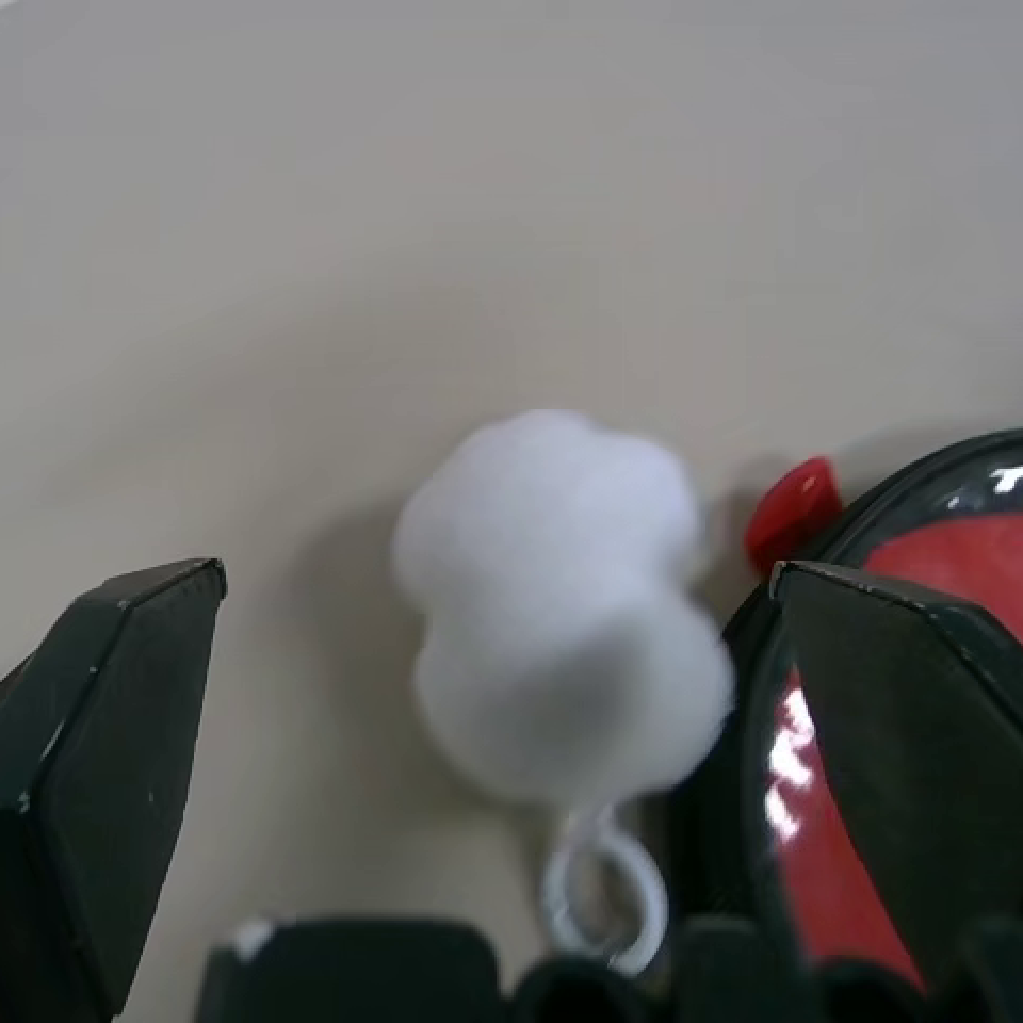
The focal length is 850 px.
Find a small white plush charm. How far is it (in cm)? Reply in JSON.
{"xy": [572, 672], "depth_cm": 13.1}
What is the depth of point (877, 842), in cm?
8.1
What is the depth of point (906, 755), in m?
0.08
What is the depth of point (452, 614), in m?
0.14
